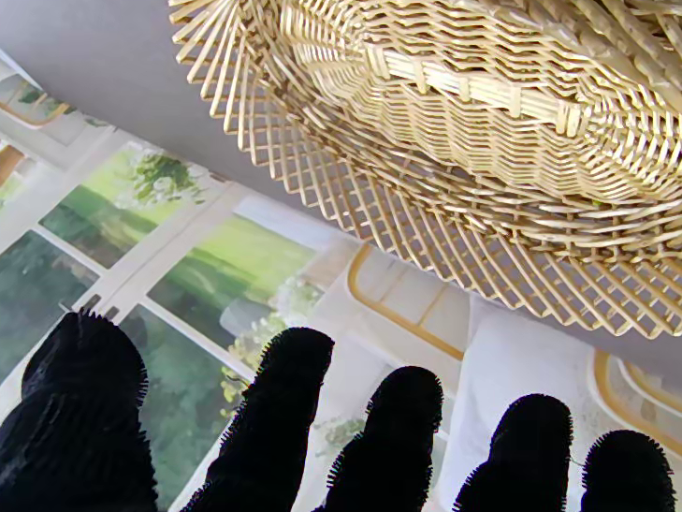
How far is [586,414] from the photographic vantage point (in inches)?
19.42

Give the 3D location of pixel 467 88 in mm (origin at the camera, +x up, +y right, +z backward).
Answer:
(89, 67, -280)

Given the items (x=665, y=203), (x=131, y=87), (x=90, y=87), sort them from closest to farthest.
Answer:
(x=665, y=203) < (x=131, y=87) < (x=90, y=87)

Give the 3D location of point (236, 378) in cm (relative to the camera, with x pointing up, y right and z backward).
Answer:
(-14.0, -12.0, -57.5)

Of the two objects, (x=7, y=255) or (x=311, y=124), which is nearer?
(x=311, y=124)

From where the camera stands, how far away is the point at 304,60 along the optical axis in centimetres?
33.8

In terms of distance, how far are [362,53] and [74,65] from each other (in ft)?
1.86

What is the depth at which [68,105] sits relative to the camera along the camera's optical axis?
35.50 inches

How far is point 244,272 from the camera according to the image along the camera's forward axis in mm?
652

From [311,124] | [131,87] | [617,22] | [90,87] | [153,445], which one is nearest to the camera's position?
[617,22]

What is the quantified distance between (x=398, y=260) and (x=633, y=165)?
0.37 m

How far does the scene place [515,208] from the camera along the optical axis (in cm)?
33.0

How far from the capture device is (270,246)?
66.8 centimetres

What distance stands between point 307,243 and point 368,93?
13.57 inches

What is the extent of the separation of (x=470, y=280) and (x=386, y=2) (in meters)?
0.18

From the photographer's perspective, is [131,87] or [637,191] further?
[131,87]

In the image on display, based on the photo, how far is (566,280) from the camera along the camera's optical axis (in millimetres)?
306

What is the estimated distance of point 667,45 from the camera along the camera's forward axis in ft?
0.54

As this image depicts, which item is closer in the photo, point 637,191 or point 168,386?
point 637,191

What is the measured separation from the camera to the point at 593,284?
0.29 m

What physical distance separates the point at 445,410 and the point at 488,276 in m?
0.23

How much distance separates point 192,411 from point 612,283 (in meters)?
0.45

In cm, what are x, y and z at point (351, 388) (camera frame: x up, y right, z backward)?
(-14.3, 1.0, -54.6)
